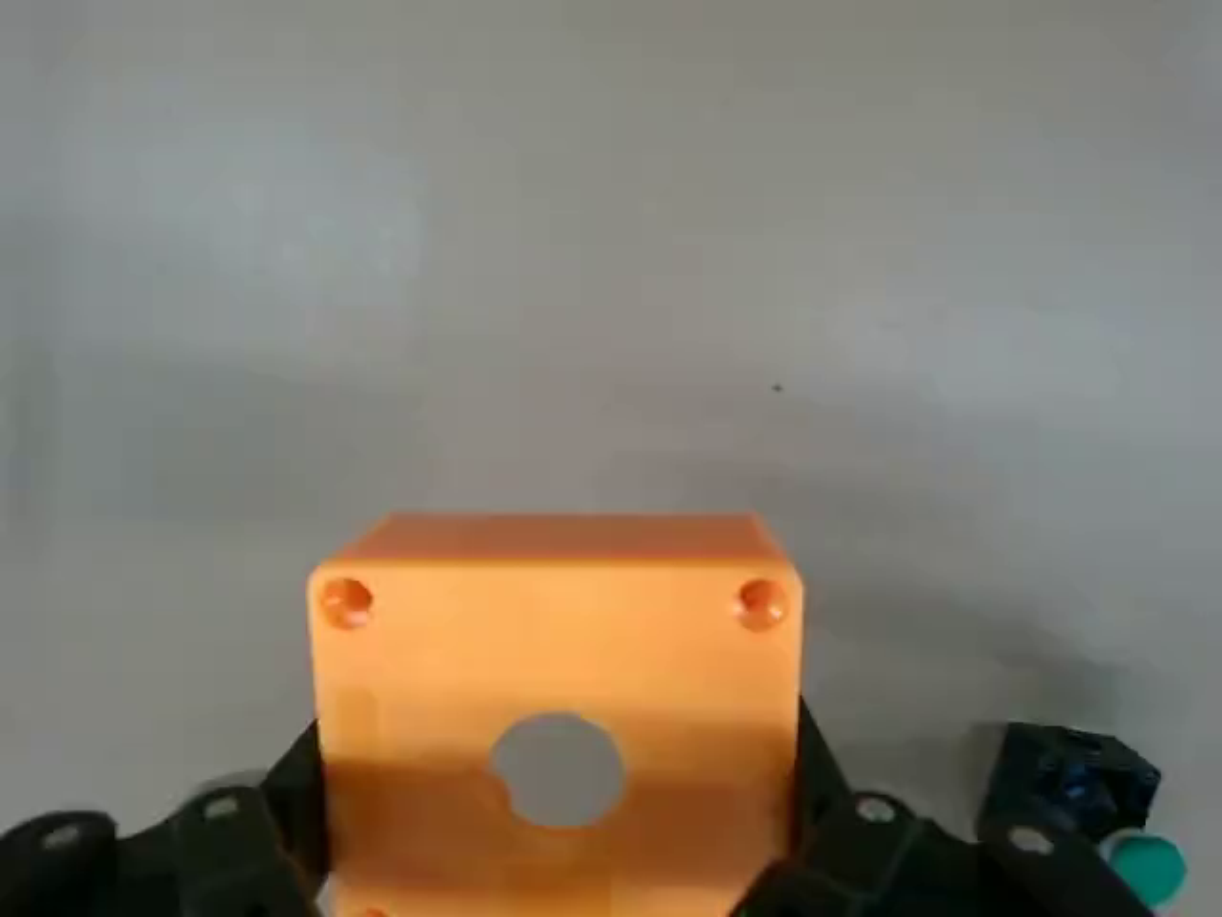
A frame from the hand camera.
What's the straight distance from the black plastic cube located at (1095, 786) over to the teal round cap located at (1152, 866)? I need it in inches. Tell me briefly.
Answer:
approx 1.7 in
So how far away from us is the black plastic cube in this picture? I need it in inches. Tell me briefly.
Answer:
The depth is 15.4 in.
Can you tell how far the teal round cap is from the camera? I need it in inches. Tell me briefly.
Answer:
Looks like 14.0 in.
